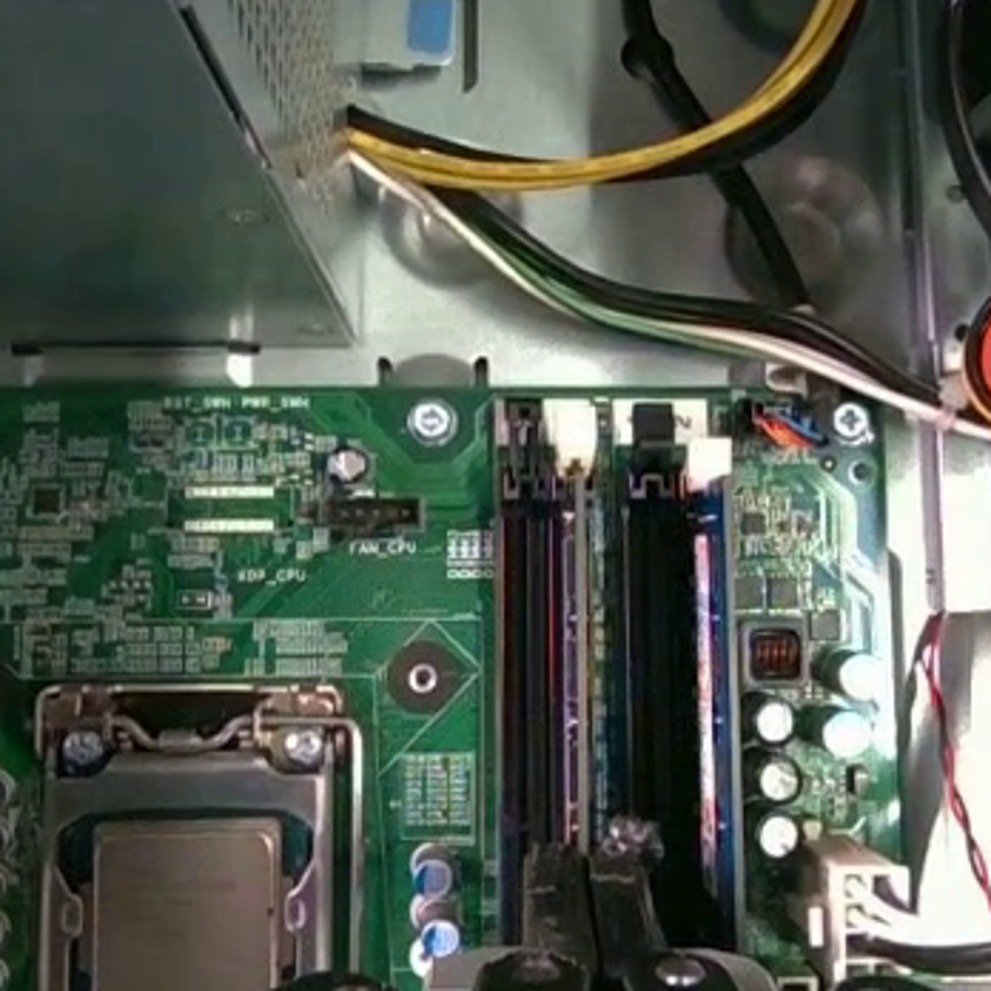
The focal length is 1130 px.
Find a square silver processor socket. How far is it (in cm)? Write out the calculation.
Pixel: (183, 921)
Edge pixels: (89, 925), (277, 925)
Size in the image = 277 - 89 = 188 px
Physical size ≈ 3.0 cm
Depth = focal length * physical size / size in the image = 1130 * 3.0 / 188 = 18.0 cm
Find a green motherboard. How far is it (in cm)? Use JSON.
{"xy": [49, 721], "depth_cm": 18.5}
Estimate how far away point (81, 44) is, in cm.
8.6
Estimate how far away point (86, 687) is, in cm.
18.7
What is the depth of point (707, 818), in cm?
17.6
